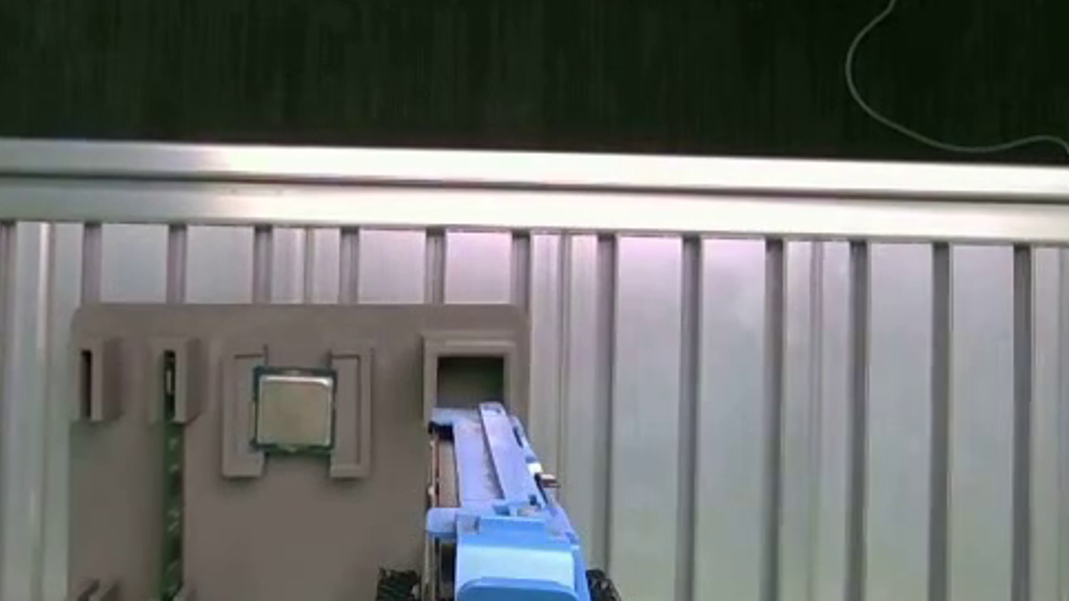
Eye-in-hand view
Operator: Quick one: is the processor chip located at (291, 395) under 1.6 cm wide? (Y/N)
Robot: N
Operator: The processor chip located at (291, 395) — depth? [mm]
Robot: about 382 mm
